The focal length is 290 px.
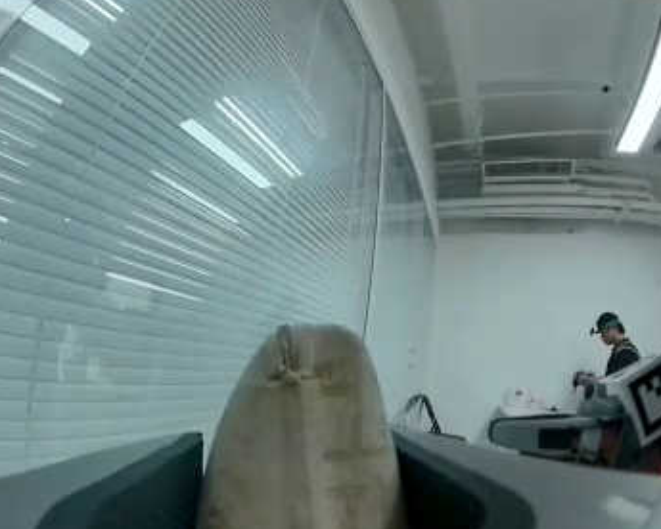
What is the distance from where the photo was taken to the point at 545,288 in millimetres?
2958

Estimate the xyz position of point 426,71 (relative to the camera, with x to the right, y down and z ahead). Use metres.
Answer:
(0.920, -1.754, 2.402)

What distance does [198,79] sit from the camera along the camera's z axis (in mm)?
414

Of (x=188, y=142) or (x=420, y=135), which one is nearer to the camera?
(x=188, y=142)

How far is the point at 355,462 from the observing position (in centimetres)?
7.7

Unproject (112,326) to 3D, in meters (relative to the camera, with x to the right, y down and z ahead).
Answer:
(-0.272, 0.077, 0.293)

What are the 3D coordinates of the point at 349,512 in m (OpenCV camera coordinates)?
(0.008, 0.072, 0.069)

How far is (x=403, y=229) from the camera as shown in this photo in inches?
68.27

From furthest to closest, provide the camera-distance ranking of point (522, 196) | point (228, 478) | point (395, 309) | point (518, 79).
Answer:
point (522, 196)
point (518, 79)
point (395, 309)
point (228, 478)

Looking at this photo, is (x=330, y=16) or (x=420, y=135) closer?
(x=330, y=16)

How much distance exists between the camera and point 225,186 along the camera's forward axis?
1.583 ft

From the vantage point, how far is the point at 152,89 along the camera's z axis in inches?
13.29

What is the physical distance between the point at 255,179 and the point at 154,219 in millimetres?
251

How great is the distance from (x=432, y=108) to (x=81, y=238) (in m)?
3.28

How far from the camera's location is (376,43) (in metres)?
1.29

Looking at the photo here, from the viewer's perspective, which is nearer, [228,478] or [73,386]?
[228,478]

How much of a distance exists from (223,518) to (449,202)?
11.864ft

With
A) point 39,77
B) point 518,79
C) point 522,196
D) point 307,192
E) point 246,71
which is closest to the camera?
point 39,77

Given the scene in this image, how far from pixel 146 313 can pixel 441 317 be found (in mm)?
3396

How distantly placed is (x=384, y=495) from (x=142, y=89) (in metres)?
0.49

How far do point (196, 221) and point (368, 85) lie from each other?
118.0 centimetres

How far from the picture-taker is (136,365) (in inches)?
12.66

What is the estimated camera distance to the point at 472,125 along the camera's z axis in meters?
2.91
